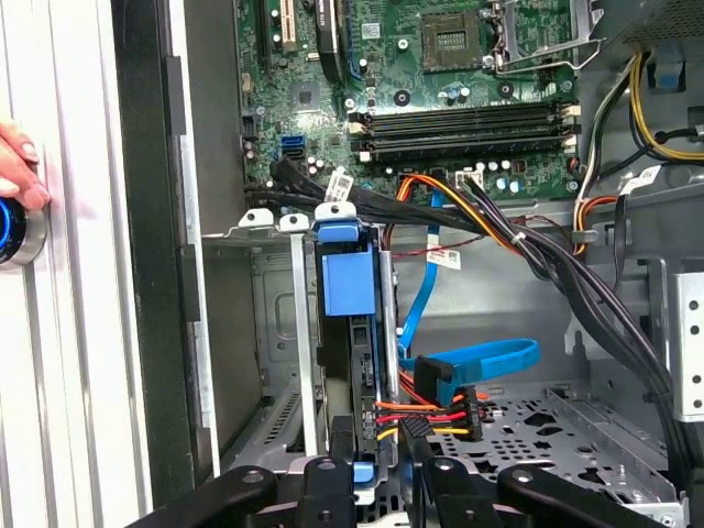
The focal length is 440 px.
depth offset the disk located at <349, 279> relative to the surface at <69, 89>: -16.9 cm.
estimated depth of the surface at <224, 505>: 9.8 cm.
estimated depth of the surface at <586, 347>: 27.8 cm.
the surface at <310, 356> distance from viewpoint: 19.1 cm.
